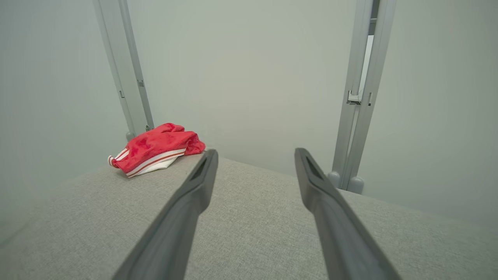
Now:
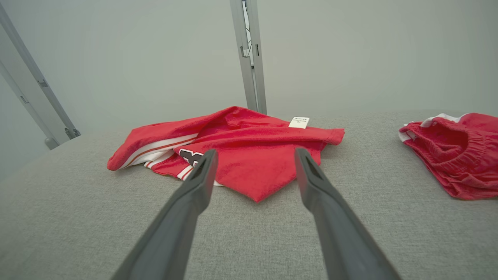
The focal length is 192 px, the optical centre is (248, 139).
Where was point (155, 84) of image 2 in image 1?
[236, 108]
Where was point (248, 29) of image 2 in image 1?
[365, 74]
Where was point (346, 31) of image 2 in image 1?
out of view
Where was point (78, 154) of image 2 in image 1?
[144, 180]
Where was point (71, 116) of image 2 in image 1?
[154, 117]
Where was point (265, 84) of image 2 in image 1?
[368, 141]
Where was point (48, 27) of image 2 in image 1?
[158, 36]
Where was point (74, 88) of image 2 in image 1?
[163, 94]
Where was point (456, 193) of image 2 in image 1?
out of view
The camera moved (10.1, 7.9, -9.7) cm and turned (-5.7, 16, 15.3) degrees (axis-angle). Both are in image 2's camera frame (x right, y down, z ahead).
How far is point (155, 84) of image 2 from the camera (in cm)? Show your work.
Same point in image 1: (236, 108)
Lens distortion: small
Without the rotation = (236, 108) rotated by (5.7, -16, -15.3) degrees = (168, 98)
Shift in y = 98 - 84 = 14 px
Pixels from centre = 98 - 139 = -41 px
Depth = (focal length * move down - pixels from centre * move ahead) / shift = (192 * 7.9 - (-41) * (-9.7)) / 14 = (1516.8 - 397.7) / 14 = 1119.1 / 14 = 79.9 cm
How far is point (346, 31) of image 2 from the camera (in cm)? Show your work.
Same point in image 1: out of view, so can't triangulate
Depth by eye ~ 57.6 cm
